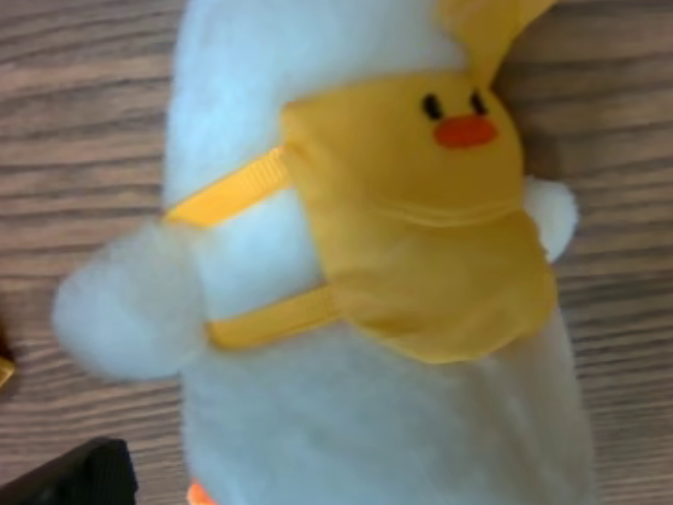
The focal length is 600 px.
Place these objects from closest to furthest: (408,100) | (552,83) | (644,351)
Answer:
(408,100), (552,83), (644,351)

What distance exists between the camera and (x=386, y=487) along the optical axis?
0.291 feet

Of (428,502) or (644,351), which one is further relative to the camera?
(644,351)

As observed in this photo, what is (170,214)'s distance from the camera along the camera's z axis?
95mm

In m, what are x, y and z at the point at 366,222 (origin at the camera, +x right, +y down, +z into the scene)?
(0.004, -0.004, 0.080)

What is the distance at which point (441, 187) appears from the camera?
0.08m

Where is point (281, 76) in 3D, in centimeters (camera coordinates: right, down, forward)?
(-0.7, -2.3, 8.0)

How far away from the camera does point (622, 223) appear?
0.14 meters

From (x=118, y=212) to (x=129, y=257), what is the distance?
0.224ft

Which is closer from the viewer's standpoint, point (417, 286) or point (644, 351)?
point (417, 286)

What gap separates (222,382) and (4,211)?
0.09 meters

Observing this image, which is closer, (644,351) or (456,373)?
(456,373)

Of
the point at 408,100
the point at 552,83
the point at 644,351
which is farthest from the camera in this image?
the point at 644,351

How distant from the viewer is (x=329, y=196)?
79 mm

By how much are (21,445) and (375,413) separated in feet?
0.50

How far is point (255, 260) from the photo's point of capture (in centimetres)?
8.8

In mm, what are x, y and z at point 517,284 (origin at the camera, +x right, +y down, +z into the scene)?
(27, 5, 86)

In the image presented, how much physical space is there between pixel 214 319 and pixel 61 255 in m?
0.09

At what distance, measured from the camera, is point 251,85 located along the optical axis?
0.08m

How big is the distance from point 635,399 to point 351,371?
11.6 cm

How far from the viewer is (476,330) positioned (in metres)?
0.09

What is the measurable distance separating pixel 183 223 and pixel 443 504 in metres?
0.06

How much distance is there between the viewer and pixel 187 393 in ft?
0.34
